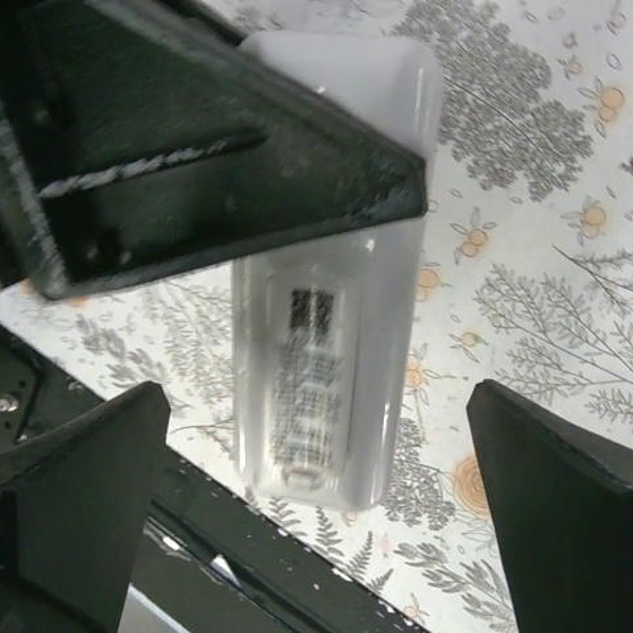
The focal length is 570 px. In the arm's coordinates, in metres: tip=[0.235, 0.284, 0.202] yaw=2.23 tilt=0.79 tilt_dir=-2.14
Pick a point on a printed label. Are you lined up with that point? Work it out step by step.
Printed label: pixel (310, 318)
Spot straight below the gripper: (317, 392)
Error right in the image ~ 0.000 m
Error up in the image ~ 0.020 m
Image right, in the arm's axes = (cos(yaw), sin(yaw)) = (cos(2.23), sin(2.23)) = (-0.612, 0.790)
Image up, in the arm's axes = (-sin(yaw), cos(yaw)) = (-0.790, -0.612)
Move = error right * image right + error up * image up = 0.000 * (-0.612, 0.790) + 0.020 * (-0.790, -0.612) = (-0.016, -0.012) m
New position = tip + move = (0.235, 0.284) + (-0.016, -0.012) = (0.219, 0.272) m
Distance to move = sqrt((-0.016)**2 + (-0.012)**2) = 0.02000 m
Lined up (within 0.02 m)? 0.02000 >= 0.02, so no
